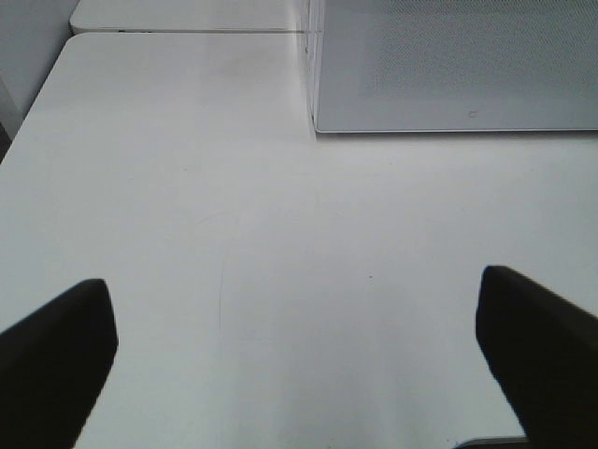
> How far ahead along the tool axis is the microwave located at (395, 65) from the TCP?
About 381 mm, forward only.
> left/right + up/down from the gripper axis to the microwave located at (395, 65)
That's 104 mm to the right and 37 mm up.
